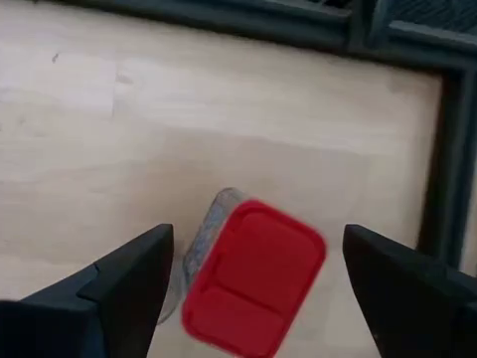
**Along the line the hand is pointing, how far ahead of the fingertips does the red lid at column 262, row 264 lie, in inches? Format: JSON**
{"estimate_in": 0.8}

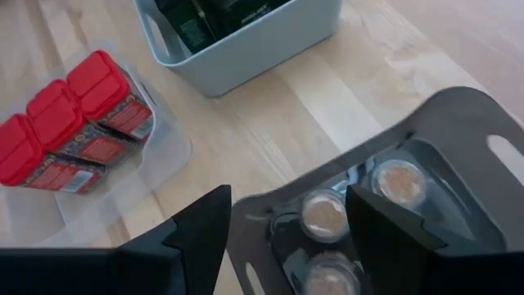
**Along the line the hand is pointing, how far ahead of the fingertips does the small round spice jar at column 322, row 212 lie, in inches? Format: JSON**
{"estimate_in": 3.2}

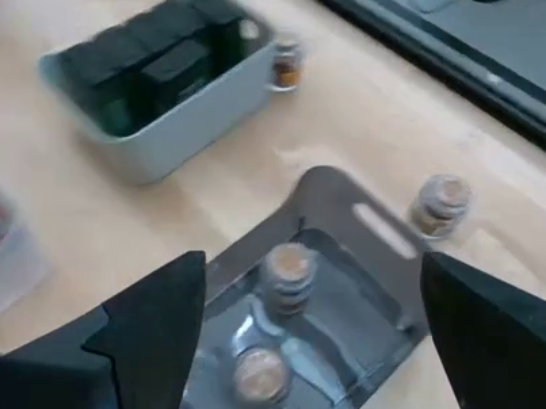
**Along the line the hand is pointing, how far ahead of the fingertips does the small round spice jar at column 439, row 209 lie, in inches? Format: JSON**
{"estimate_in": 9.1}

